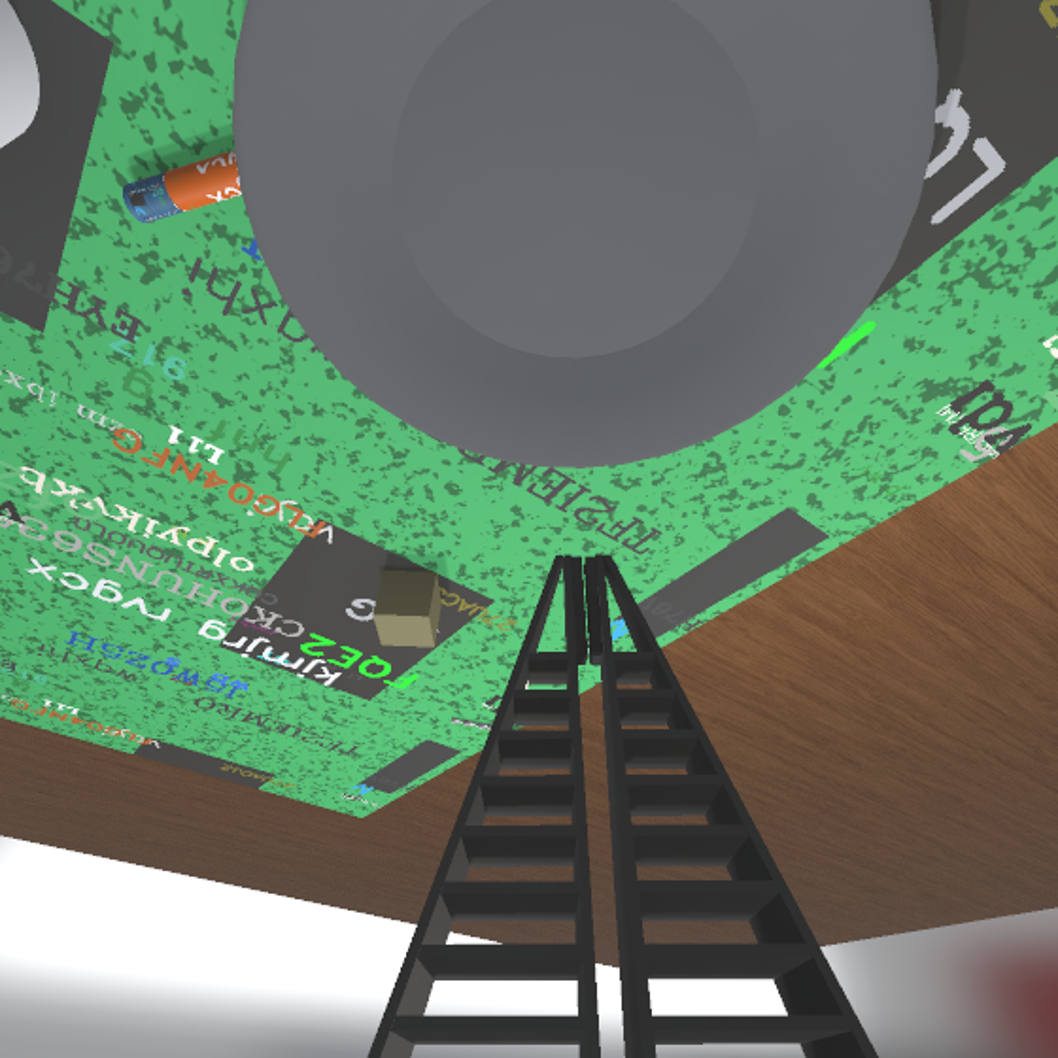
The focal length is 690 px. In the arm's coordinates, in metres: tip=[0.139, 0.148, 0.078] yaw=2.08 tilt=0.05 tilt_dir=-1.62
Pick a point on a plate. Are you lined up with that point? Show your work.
Plate: pixel (580, 203)
Where the gripper would land: (580, 208)
Error right in the image ≈ 0.000 m
Error up in the image ≈ 0.002 m
Image right, in the arm's axes = (cos(yaw), sin(yaw)) = (cos(2.08), sin(2.08)) = (-0.487, 0.873)
Image up, in the arm's axes = (-sin(yaw), cos(yaw)) = (-0.873, -0.487)
Move = error right × image right + error up × image up = 0.000 × (-0.487, 0.873) + 0.002 × (-0.873, -0.487) = (-0.002, -0.001) m
Goal = tip + move = (0.139, 0.148) + (-0.002, -0.001) = (0.137, 0.147) m
Distance to move = √((-0.002)² + (-0.001)²) = 0.002 m
Lined up (within 0.02 m)? 0.002 < 0.02, so yes
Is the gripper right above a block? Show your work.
Block: pixel (407, 609)
Where the gripper would land: (580, 208)
Error right in the image ≈ -0.096 m
Error up in the image ≈ -0.233 m
Image right, in the arm's axes = (cos(yaw), sin(yaw)) = (cos(2.08), sin(2.08)) = (-0.487, 0.873)
Image up, in the arm's axes = (-sin(yaw), cos(yaw)) = (-0.873, -0.487)
Move = error right × image right + error up × image up = -0.096 × (-0.487, 0.873) + (-0.233) × (-0.873, -0.487) = (0.250, 0.030) m
Goal = tip + move = (0.139, 0.148) + (0.250, 0.030) = (0.389, 0.178) m
Distance to move = √(0.250² + 0.030²) = 0.252 m
Lined up (within 0.02 m)? 0.252 ≥ 0.02, so no
